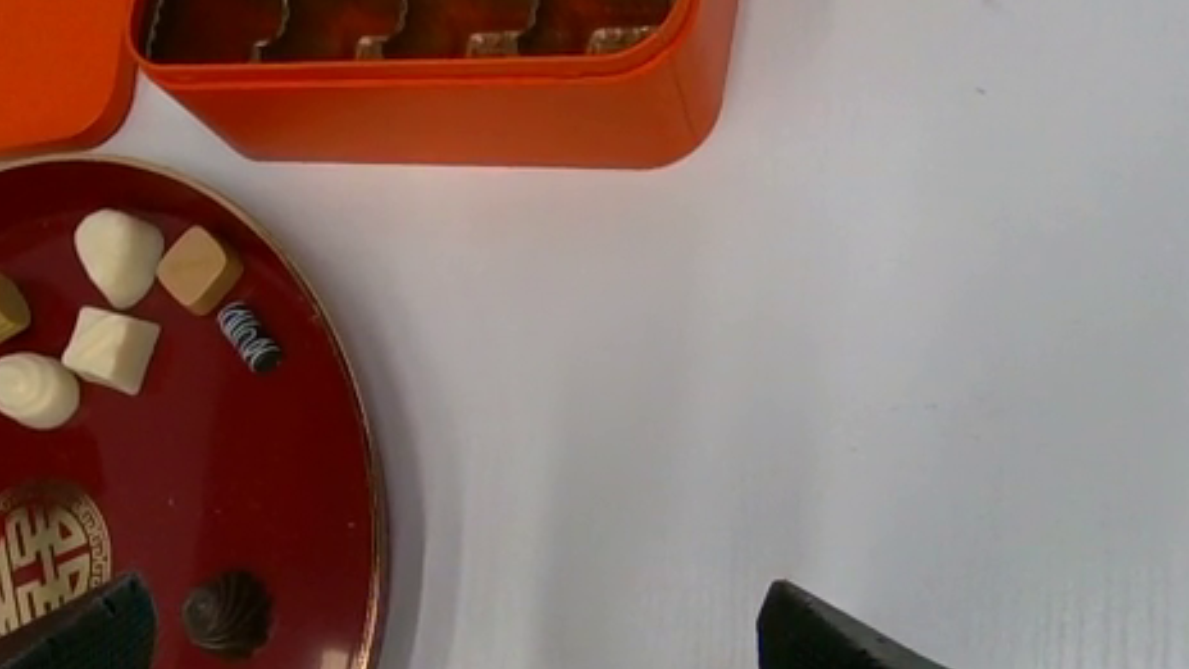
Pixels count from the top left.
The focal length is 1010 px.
Question: Swinging the camera right or left: which one points it more at the red plate at column 229, row 470?
Answer: left

Question: Suppose a camera move to centre the gold emblem is too large. Which side of centre will the gold emblem end up on, right or left?
Answer: right

Question: If the image were rotated a full 360 degrees, which side would the gold emblem be on, right or left?
Answer: left

